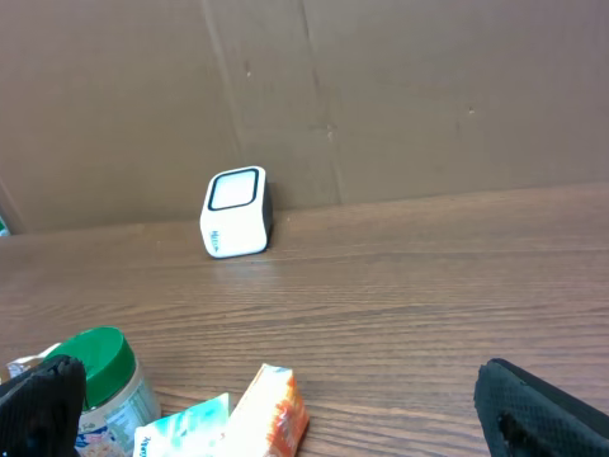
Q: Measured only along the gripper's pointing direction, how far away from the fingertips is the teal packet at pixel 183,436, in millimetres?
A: Approx. 119 mm
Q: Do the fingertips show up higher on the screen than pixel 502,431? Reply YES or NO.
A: YES
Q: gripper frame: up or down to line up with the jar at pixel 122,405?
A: Down
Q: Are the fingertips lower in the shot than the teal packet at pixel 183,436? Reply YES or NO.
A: NO
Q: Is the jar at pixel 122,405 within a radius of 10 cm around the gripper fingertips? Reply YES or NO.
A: NO
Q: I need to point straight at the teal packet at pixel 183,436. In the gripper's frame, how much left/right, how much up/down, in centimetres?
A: Left: 7 cm, down: 17 cm
